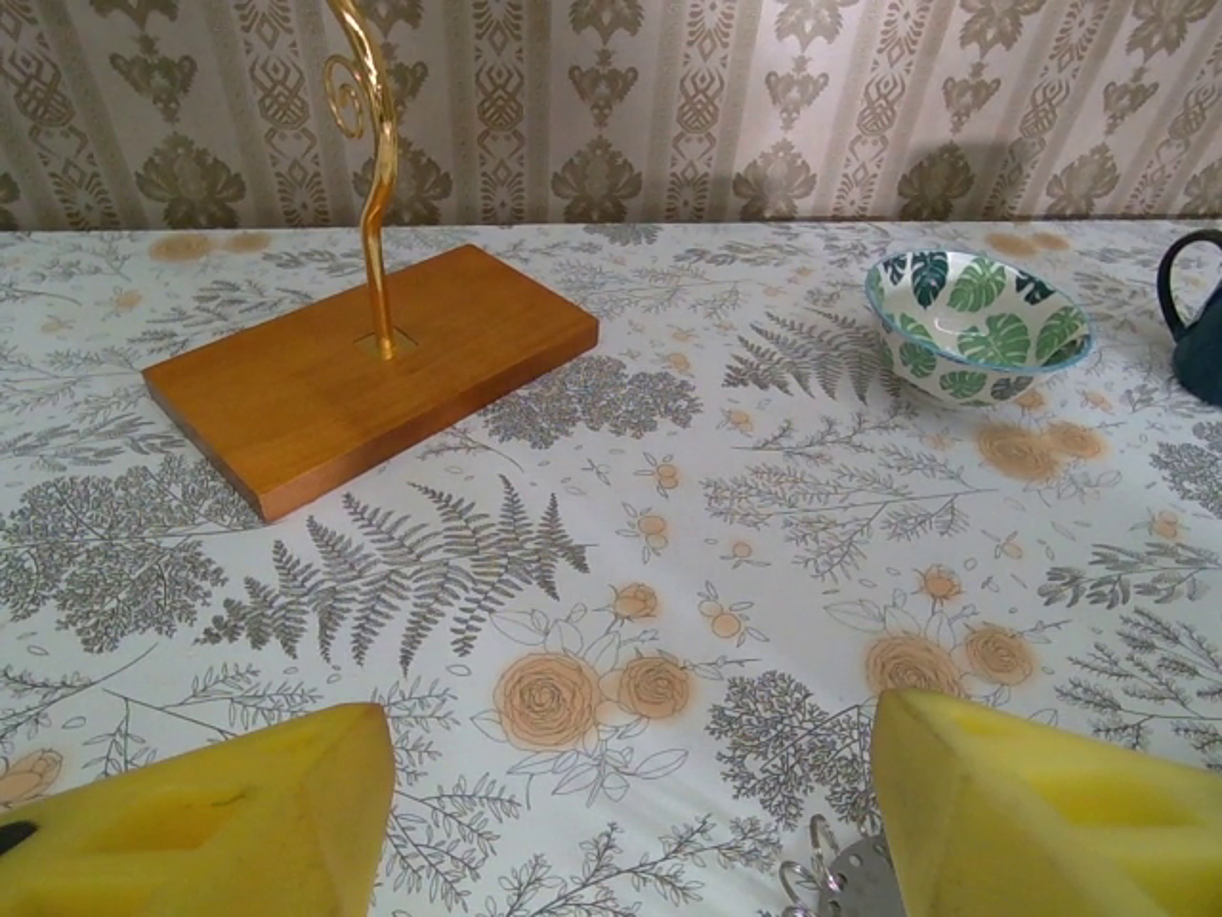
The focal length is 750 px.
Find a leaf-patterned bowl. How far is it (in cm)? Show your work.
Position in the image: (978, 329)
Endpoints: (883, 328), (1089, 328)
Size in pixels = 1089 − 883 = 206 px
True size ≈ 11.6 cm
Depth = focal length × true size ÷ size in pixels = 750 × 11.6 ÷ 206 = 42.2 cm
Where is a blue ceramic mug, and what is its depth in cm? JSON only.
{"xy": [1190, 362], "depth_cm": 45.6}
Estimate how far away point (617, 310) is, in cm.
47.7
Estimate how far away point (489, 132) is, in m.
0.520
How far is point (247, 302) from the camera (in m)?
0.453
